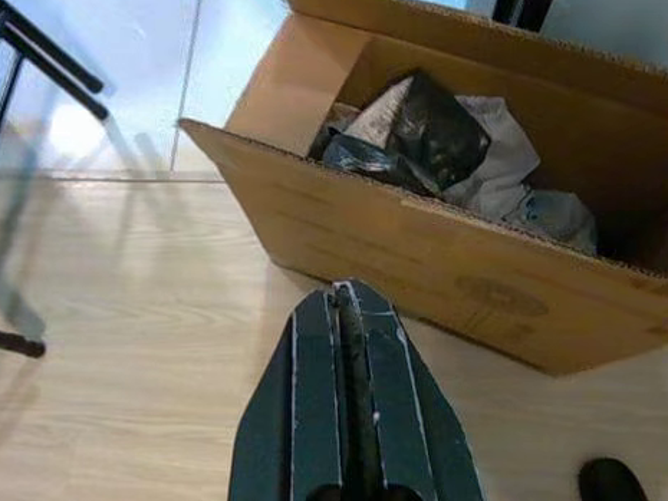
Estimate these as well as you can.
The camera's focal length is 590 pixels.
How far into the scene is the point at (221, 65), counting from the camera? Roughly is fine.
Maybe 0.88 m.

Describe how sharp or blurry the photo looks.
The photo looks somewhat soft and lacks fine detail.

If I'm looking through this camera, how far away is the point at (497, 164)? Roughly is fine.
Its depth is about 0.59 m.

How far into the scene is the wood floor at (94, 378), counting from the camera? Roughly is fine.
Maybe 0.76 m.

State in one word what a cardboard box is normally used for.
Storage

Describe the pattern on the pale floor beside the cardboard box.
Light wood grain

